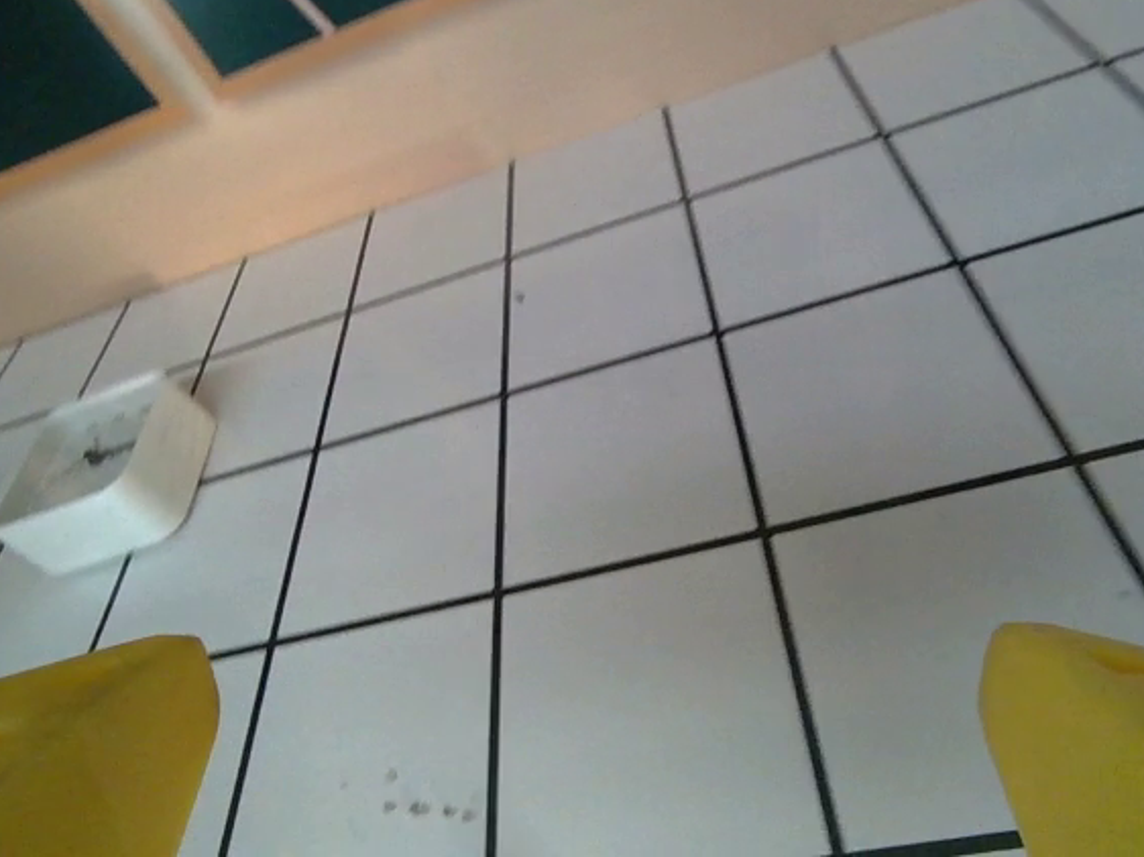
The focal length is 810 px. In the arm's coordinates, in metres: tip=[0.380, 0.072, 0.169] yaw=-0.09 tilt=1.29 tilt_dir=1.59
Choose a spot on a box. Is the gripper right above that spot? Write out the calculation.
Box: at (104, 471)
Spot straight below the gripper: below the image
Error right in the image ≈ -0.288 m
Error up in the image ≈ 0.203 m
Image right, in the arm's axes = (cos(yaw), sin(yaw)) = (cos(-0.09), sin(-0.09)) = (0.996, -0.090)
Image up, in the arm's axes = (-sin(yaw), cos(yaw)) = (0.090, 0.996)
Move = error right * image right + error up * image up = -0.288 * (0.996, -0.090) + 0.203 * (0.090, 0.996) = (-0.269, 0.228) m
Target = tip + move = (0.380, 0.072) + (-0.269, 0.228) = (0.111, 0.300) m
Distance to move = sqrt((-0.269)^2 + 0.228^2) = 0.353 m
Lined up (within 0.02 m)? 0.353 >= 0.02, so no
